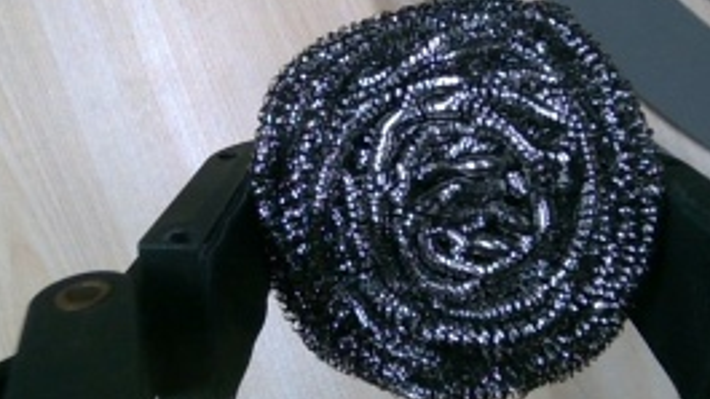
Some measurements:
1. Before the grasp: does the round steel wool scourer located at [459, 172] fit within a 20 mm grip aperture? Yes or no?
No.
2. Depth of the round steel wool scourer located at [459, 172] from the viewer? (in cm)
About 6.4 cm.
